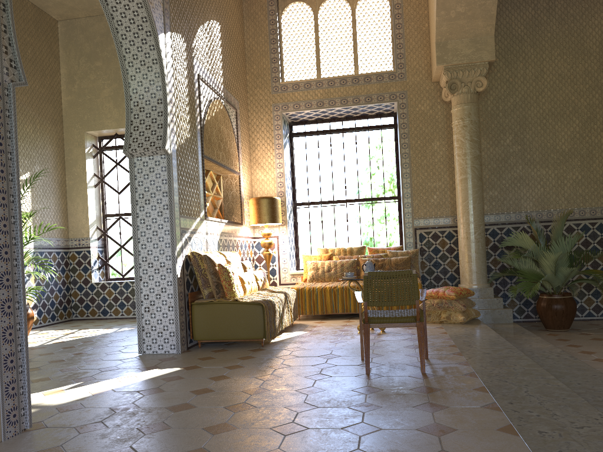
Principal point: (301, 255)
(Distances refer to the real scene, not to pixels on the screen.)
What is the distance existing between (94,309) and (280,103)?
7.23 meters

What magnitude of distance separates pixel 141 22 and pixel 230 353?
16.8ft

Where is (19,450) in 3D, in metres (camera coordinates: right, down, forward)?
(-2.24, 1.56, 4.15)

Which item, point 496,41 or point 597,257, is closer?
point 597,257

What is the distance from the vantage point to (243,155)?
12389 mm

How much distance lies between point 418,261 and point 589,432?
8545mm

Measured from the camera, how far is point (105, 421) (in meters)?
4.80

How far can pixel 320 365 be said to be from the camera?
22.2ft

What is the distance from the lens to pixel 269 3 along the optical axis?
508 inches

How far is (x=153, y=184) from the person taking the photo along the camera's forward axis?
26.7 feet

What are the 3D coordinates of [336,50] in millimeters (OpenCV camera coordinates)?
(871, -5078, 12958)

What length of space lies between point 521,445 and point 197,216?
6738 millimetres

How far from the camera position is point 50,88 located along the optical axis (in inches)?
528

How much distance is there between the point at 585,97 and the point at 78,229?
12.8 meters

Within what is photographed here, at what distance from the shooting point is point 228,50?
1157cm

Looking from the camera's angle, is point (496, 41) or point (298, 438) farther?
point (496, 41)

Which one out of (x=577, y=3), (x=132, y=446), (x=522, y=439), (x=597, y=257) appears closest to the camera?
(x=522, y=439)

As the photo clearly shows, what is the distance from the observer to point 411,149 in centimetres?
1236

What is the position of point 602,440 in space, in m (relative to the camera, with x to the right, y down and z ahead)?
(2.18, 1.34, 3.77)

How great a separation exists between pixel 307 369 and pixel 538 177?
27.0ft

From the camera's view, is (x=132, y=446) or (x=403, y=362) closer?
(x=132, y=446)

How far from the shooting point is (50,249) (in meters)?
13.1

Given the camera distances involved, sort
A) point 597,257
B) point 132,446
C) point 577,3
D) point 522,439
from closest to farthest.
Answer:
point 522,439, point 132,446, point 597,257, point 577,3
